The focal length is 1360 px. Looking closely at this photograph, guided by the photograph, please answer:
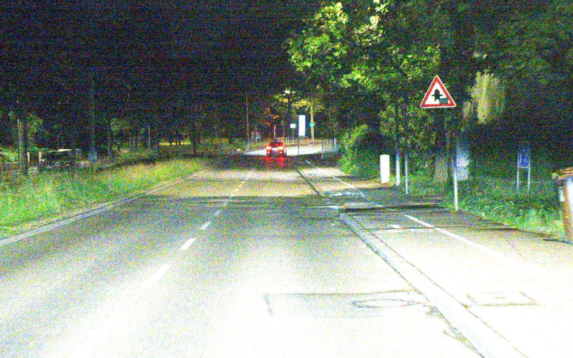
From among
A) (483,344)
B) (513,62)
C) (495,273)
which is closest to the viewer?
(483,344)

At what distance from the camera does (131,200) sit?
4118 cm

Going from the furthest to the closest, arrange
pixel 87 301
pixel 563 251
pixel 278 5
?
pixel 278 5 > pixel 563 251 > pixel 87 301

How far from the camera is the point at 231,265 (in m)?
19.0

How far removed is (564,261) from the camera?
685 inches

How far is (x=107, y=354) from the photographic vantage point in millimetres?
10393

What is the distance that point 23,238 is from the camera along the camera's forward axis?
77.8ft

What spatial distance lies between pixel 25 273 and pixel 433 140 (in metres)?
38.0

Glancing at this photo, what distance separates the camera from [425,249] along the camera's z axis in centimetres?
2030

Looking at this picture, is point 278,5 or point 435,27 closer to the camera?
point 435,27

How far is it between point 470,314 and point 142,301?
12.4 ft

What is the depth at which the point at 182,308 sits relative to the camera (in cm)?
1356

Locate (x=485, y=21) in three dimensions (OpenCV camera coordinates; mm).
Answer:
(3648, -2858, 24856)

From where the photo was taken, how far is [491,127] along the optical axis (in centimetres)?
4809

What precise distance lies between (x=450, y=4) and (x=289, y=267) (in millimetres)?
9383

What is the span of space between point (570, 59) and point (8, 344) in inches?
746

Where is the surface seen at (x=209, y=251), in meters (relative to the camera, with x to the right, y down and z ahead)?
(-1.22, 1.16, 21.63)

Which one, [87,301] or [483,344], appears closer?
[483,344]

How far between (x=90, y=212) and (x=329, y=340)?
2247 centimetres

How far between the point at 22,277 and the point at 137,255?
399 centimetres

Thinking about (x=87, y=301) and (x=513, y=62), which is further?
(x=513, y=62)

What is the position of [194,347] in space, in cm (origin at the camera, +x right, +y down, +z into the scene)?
(-73, 134, 1084)

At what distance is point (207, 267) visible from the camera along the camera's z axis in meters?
18.5
